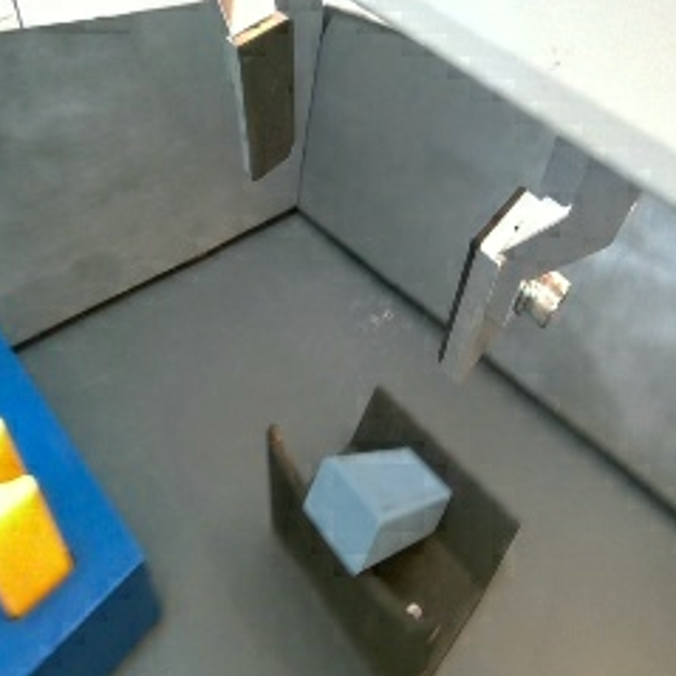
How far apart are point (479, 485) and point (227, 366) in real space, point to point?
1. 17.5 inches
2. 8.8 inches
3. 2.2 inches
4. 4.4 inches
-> 2
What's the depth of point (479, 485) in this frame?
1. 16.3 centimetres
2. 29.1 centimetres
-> 2
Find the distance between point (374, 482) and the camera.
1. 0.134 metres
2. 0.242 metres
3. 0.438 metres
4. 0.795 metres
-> 2
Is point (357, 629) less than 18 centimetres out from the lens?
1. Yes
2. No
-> 2
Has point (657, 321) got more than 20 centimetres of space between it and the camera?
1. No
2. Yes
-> 2
